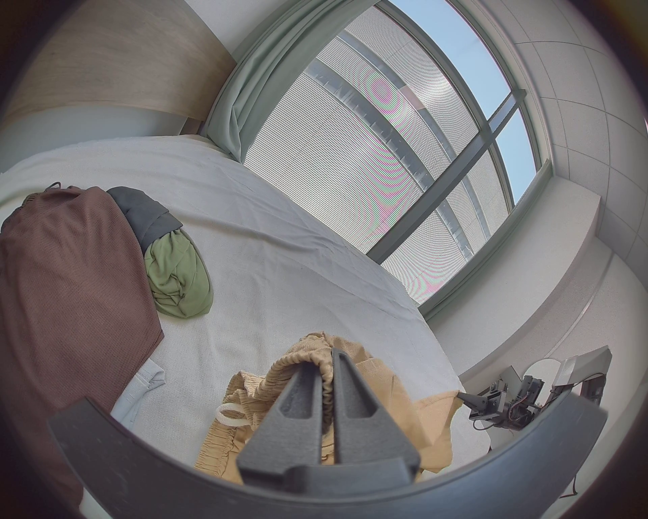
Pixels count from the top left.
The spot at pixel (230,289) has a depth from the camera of 11.4 in.
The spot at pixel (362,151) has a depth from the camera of 42.5 in.
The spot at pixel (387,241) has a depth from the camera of 57.8 in.
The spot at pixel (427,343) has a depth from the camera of 32.8 in.
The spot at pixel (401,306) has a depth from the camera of 38.6 in.
